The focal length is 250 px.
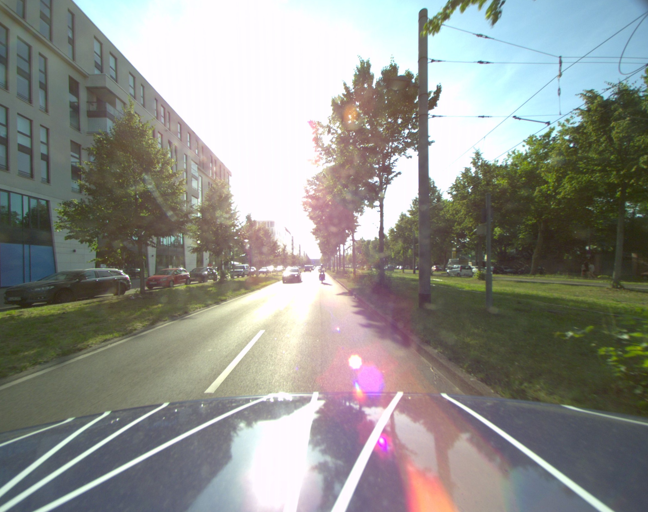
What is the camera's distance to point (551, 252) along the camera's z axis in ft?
157

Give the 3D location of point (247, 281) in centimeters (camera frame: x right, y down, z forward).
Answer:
(-832, 273, 2633)

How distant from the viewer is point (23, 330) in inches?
238

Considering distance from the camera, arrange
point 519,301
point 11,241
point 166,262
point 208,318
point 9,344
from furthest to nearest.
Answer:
point 166,262, point 11,241, point 519,301, point 208,318, point 9,344

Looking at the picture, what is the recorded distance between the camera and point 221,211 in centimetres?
2166

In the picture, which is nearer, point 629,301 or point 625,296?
point 629,301

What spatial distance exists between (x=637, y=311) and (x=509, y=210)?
12.7 m

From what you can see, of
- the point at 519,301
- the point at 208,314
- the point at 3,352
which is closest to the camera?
the point at 3,352

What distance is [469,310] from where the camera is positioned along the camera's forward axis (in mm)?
8615

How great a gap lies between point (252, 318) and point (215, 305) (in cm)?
360

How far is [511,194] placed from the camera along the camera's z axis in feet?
64.4

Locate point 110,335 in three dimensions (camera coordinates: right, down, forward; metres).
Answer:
(-5.34, 1.99, 5.95)

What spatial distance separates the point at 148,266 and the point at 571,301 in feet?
127

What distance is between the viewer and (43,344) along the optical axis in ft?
16.5

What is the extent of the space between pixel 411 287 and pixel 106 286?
17.6 m

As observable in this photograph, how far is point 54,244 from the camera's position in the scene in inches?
785

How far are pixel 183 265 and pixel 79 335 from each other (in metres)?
37.5

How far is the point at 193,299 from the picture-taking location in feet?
41.1

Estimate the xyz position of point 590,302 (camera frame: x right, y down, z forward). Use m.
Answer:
(10.33, 1.85, 9.99)

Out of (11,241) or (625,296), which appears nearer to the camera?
(625,296)

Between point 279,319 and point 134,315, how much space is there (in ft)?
16.7

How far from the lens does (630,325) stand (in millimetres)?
6297

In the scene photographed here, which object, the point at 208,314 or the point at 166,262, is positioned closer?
the point at 208,314
